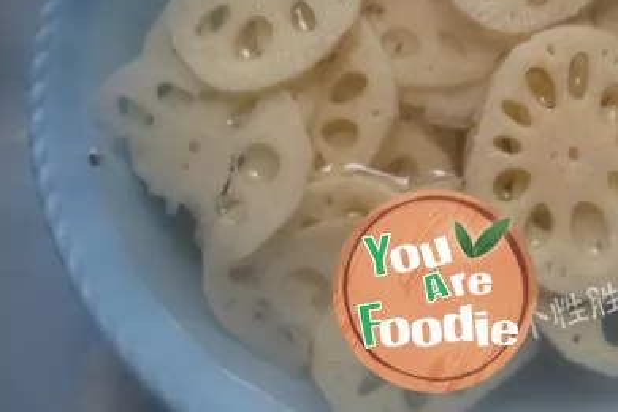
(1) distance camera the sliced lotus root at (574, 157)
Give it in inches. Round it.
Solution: 18 inches
